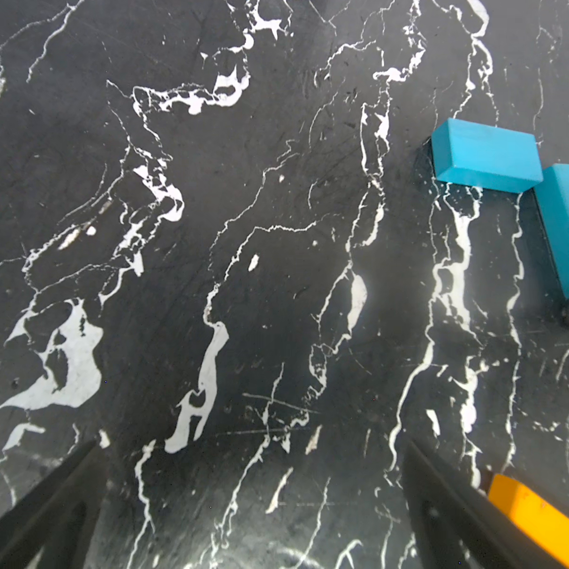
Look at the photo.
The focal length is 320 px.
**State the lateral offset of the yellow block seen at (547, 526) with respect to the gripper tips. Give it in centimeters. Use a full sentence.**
Compared with the fingertips, the yellow block seen at (547, 526) sits off to the side by 12.3 centimeters right.

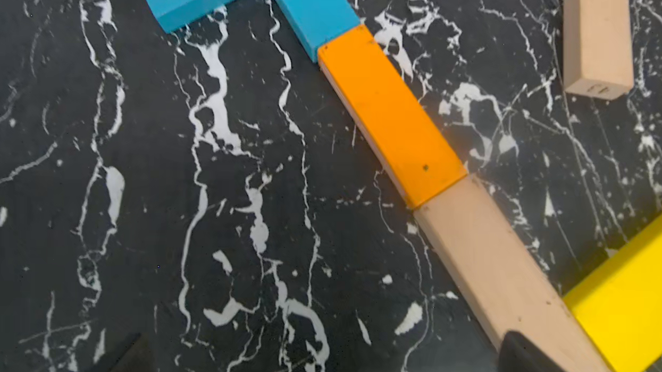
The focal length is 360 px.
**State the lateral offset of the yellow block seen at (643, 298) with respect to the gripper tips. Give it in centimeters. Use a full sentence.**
Compared with the fingertips, the yellow block seen at (643, 298) sits off to the side by 12.4 centimeters right.

